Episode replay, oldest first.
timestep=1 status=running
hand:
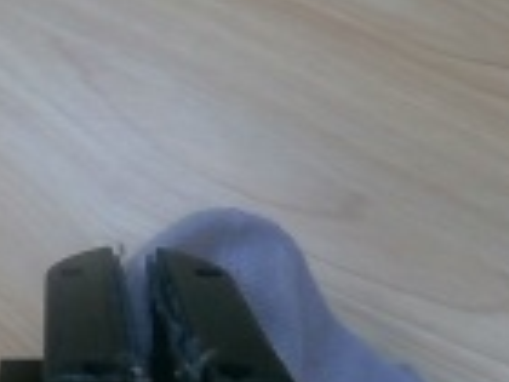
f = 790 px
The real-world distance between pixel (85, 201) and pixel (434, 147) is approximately 9 cm.
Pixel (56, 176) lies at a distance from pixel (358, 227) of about 8 cm.
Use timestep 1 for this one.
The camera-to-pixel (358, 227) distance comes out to 21 cm.
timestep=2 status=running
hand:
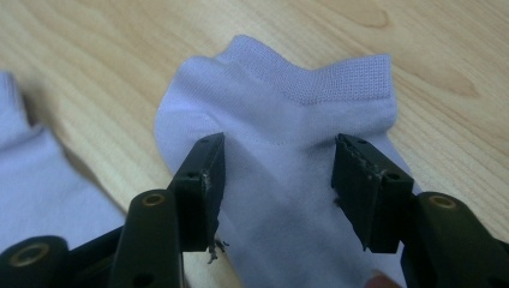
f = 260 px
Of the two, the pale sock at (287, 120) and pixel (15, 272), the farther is the pale sock at (287, 120).
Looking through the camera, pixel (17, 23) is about 12 cm away.
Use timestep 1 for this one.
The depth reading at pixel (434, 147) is 22 cm.
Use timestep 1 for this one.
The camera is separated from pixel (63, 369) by 8 cm.
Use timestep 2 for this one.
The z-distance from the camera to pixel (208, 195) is 7 cm.
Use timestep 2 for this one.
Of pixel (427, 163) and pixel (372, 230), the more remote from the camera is pixel (427, 163).
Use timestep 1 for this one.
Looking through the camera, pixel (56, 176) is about 21 cm away.
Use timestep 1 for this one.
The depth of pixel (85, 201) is 21 cm.
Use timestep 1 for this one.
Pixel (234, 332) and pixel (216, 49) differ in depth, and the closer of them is pixel (234, 332).
